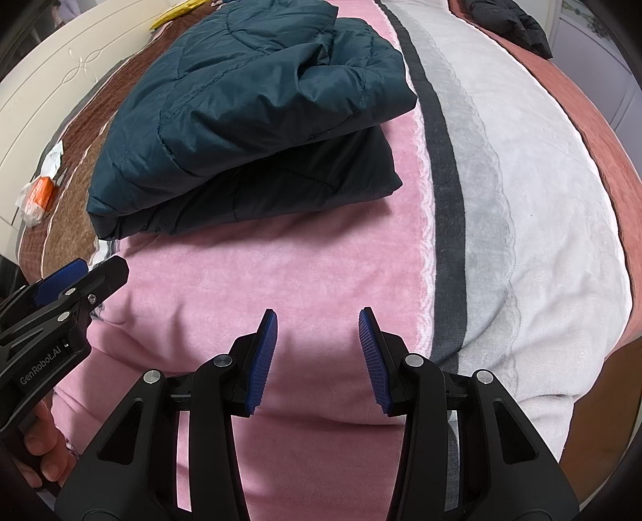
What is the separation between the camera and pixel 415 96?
0.095 m

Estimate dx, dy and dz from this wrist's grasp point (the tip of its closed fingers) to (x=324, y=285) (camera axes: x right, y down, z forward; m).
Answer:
(0.002, -0.017, 0.052)

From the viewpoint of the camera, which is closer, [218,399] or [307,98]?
[218,399]

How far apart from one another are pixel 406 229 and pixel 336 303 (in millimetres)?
77

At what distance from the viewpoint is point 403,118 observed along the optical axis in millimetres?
224

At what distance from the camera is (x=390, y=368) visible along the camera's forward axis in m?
0.076

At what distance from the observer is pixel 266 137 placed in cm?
10.4

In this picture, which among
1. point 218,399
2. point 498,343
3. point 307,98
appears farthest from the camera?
point 498,343

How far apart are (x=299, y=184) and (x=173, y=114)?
98 millimetres

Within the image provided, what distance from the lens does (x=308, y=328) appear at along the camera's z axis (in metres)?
0.173

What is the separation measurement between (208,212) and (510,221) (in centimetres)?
26.6

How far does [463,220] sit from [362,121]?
0.132 metres

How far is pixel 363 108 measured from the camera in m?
0.094

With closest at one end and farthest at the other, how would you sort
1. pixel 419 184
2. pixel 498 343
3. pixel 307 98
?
pixel 307 98
pixel 498 343
pixel 419 184

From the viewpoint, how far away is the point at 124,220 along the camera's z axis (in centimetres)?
16.9

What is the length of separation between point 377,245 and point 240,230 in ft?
0.379

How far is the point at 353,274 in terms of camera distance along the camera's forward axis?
0.587 feet

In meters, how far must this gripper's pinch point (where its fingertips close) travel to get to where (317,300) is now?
0.050

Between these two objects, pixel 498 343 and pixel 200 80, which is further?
pixel 498 343

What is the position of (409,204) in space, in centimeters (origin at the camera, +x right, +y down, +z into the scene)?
(7.3, -4.5, 18.6)

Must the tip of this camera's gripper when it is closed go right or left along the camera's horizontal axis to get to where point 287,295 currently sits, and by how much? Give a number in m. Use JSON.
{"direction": "left", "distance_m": 0.026}

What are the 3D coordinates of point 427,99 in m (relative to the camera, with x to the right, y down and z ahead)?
(0.133, -0.198, 0.237)

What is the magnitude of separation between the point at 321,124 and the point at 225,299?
0.148 metres

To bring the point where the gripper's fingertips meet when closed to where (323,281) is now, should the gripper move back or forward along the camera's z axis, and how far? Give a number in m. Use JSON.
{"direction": "forward", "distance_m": 0.053}

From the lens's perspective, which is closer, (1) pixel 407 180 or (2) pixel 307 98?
(2) pixel 307 98

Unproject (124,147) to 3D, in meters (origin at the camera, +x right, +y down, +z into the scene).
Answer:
(-0.139, -0.080, 0.120)

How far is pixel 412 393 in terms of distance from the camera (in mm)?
66
